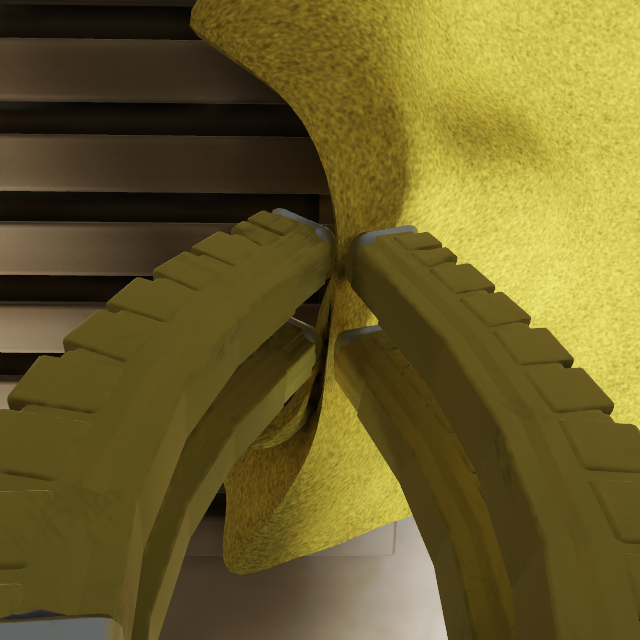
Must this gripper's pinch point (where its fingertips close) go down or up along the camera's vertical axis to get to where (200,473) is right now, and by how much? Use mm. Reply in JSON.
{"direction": "down", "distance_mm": 35}

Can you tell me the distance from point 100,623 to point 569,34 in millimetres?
230

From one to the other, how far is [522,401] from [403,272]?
0.133 feet

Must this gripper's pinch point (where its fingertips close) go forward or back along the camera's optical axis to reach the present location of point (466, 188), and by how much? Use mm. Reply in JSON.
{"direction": "forward", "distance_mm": 22}

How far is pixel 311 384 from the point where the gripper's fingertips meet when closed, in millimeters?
24

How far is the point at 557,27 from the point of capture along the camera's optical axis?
0.663 ft

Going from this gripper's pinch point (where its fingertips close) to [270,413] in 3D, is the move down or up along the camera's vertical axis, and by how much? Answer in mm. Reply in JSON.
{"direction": "down", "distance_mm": 28}

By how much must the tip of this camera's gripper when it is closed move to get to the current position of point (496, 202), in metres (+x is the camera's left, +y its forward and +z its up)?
(-0.054, 0.034, 0.033)

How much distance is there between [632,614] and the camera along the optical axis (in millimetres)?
63

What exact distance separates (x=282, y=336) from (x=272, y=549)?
0.089m

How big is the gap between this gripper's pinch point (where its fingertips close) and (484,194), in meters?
0.066

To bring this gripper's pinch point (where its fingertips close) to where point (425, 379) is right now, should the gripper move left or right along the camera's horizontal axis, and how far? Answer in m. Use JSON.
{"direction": "right", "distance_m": 0.018}

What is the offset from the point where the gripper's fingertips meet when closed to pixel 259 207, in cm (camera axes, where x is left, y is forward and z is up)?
(2.8, 7.4, 4.0)

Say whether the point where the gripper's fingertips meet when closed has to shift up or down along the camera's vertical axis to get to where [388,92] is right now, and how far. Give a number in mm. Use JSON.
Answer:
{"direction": "up", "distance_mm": 55}

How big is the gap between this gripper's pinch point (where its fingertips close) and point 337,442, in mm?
45

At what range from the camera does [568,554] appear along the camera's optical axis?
0.070 meters

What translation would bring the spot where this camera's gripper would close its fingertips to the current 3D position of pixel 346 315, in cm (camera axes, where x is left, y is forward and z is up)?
(-0.4, 1.1, -0.4)

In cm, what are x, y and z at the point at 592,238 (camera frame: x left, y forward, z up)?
(-10.8, 22.1, 3.2)

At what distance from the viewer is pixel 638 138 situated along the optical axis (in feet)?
0.701

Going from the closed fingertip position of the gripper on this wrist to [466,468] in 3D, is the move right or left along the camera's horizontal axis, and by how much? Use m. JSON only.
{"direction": "right", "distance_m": 0.027}
